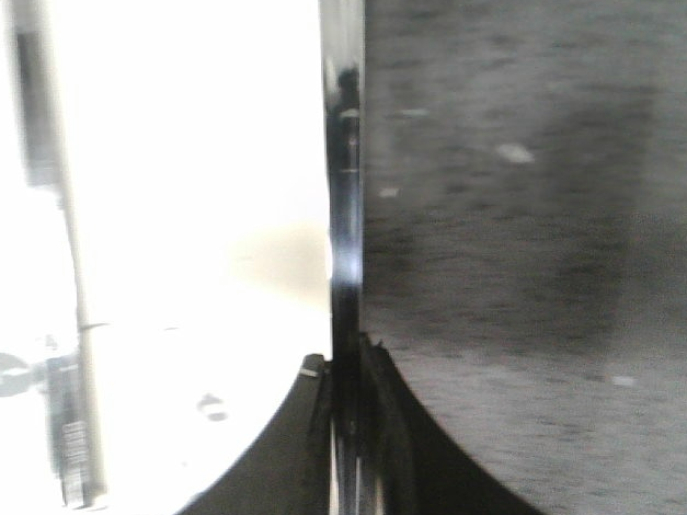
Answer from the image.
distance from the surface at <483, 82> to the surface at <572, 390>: 10 centimeters
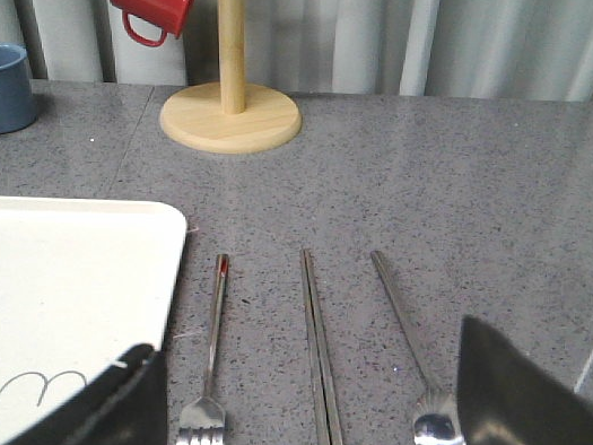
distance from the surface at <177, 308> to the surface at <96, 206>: 13 centimeters
